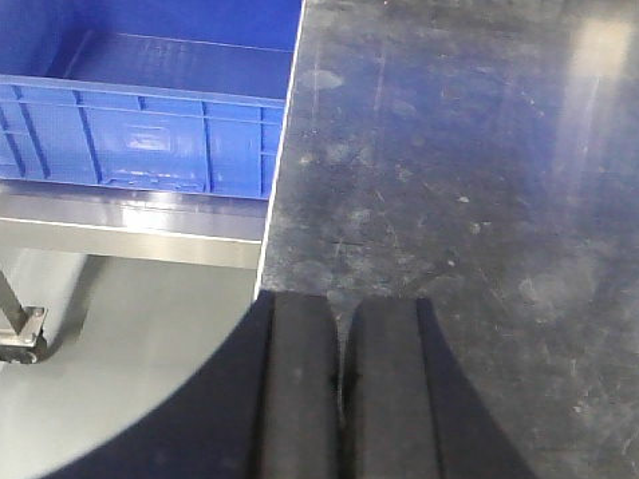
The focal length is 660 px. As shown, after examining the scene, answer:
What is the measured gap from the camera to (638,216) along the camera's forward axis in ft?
1.079

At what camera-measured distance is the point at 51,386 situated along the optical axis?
44.43 inches

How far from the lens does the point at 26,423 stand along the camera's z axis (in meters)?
1.084

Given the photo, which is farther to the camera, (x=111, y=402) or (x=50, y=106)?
(x=111, y=402)

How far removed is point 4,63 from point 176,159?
0.256 metres

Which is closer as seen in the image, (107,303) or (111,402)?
(111,402)

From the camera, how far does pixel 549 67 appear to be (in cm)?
39.8

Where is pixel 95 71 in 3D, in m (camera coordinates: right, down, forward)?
(-0.333, -0.251, 0.984)

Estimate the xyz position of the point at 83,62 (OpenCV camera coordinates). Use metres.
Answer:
(-0.355, -0.268, 0.994)

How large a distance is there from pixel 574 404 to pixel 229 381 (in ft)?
0.696

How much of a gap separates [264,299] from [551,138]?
0.944ft

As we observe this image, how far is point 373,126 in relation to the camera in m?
0.356

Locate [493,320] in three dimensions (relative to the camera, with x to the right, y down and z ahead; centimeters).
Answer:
(7.4, 3.4, 28.7)

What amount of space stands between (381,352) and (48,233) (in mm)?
792

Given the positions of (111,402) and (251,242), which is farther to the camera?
(111,402)

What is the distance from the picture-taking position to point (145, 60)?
1.008 m

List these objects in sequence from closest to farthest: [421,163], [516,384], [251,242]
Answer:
[516,384] → [421,163] → [251,242]

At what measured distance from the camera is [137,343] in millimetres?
1186

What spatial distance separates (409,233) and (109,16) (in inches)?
34.00

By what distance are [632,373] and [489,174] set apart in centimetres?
11.6

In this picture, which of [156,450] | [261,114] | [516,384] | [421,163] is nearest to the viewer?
[156,450]

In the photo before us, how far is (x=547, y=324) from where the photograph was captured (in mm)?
287

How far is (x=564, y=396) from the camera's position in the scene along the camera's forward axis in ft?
0.878
